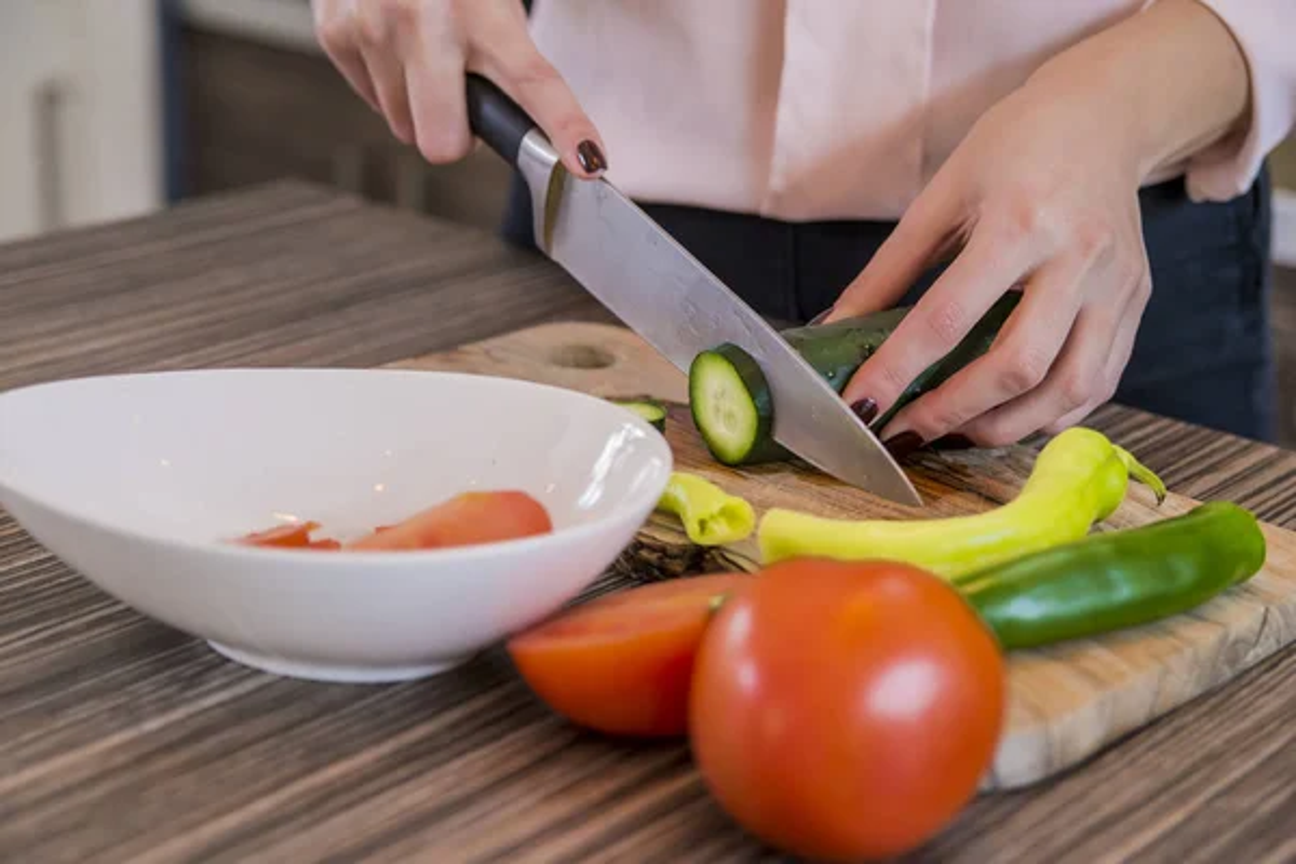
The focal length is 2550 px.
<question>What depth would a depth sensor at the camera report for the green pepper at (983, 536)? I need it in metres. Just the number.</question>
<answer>0.924</answer>
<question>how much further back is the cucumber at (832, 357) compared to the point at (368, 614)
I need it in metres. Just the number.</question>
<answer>0.233</answer>
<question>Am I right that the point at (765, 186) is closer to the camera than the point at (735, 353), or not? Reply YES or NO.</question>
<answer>NO.</answer>
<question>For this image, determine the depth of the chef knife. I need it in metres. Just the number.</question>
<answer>1.076</answer>
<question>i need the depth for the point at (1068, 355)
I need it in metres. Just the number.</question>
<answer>1.057</answer>
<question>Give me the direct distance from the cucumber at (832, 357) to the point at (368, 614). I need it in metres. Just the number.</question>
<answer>0.301</answer>
